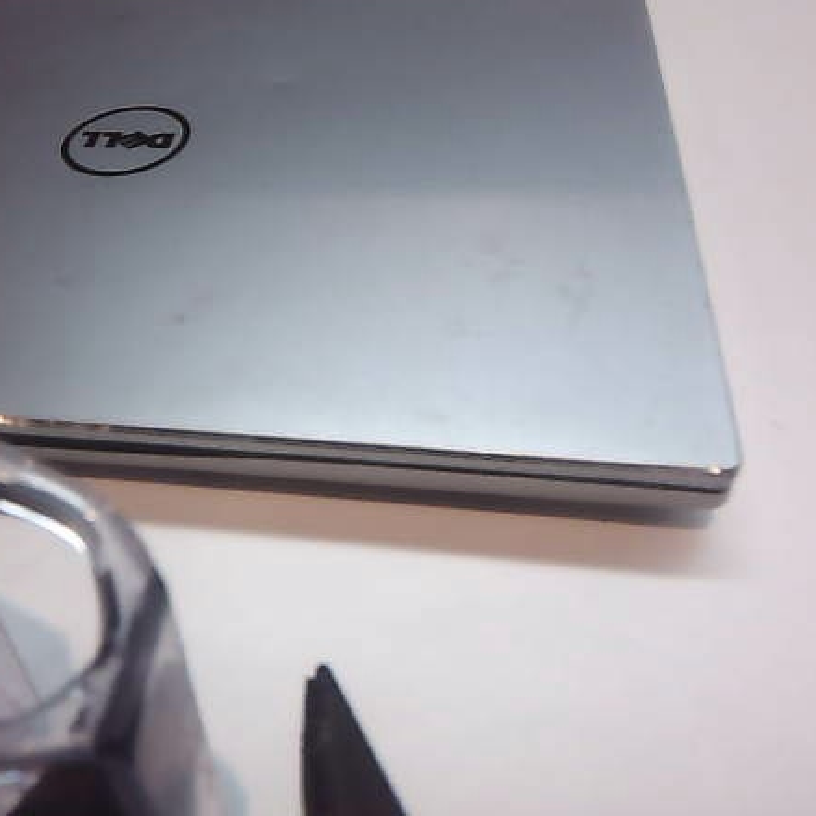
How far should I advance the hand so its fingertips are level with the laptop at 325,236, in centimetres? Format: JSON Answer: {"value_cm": 14.4}
